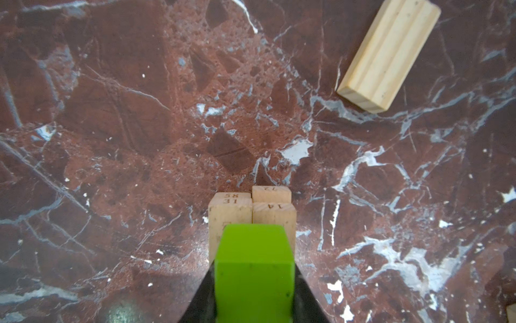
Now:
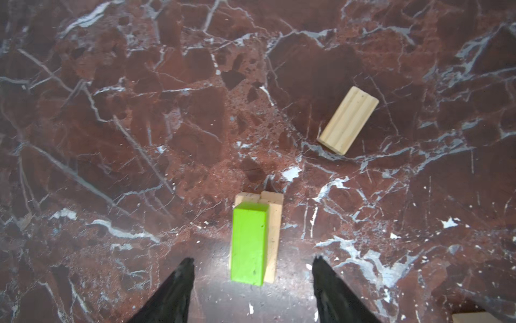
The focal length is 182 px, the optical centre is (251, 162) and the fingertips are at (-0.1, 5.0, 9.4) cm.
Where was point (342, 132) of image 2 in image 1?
[384, 71]
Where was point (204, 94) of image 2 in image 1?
[118, 13]
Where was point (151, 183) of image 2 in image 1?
[39, 200]
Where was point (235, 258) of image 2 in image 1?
out of view
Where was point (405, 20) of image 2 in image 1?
out of view
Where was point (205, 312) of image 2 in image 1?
out of view
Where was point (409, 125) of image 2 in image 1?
[470, 57]
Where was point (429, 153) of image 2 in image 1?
[492, 99]
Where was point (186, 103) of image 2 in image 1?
[83, 34]
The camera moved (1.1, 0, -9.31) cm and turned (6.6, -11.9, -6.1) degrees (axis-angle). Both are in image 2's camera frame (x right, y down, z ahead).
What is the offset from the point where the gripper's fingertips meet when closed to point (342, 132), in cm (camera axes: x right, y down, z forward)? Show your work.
Same point in image 1: (384, 71)
Lens distortion: small
Without the rotation = (384, 71) rotated by (-6.6, 11.9, 6.1) degrees = (454, 99)
Shift in x = 454 - 342 = 112 px
Pixels from centre = 454 - 251 = 203 px
Depth = (focal length * move right - pixels from centre * move ahead) / shift = (182 * 1.1 - 203 * (-9.31)) / 112 = (200.2 - (-1889.93)) / 112 = 2090.13 / 112 = 18.7 cm
Right of the camera: about 9.4 cm
Down from the camera: about -2.9 cm
Offset = (right, down, depth) - fingertips = (9.4, -2.9, 18.7) - (-0.1, 5.0, 9.4) = (9.5, -7.9, 9.3) cm
Is that point where the fingertips would close? no
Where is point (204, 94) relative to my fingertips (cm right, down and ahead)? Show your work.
Same point in image 1: (118, 13)
Lens distortion: small
Without the rotation = (118, 13) rotated by (-6.6, 11.9, 6.1) degrees = (188, 49)
Shift in y = 49 - 94 = -45 px
Pixels from centre = 49 - 162 = -113 px
Depth = (focal length * move down - pixels from centre * move ahead) / shift = (182 * 0 - (-113) * (-9.31)) / (-45) = (0 - 1052.03) / (-45) = -1052.03 / (-45) = 23.4 cm
Right of the camera: about -6.0 cm
Down from the camera: about -8.2 cm
Offset = (right, down, depth) - fingertips = (-6.0, -8.2, 23.4) - (-0.1, 5.0, 9.4) = (-5.9, -13.2, 14.0) cm
Is that point where the fingertips would close? no
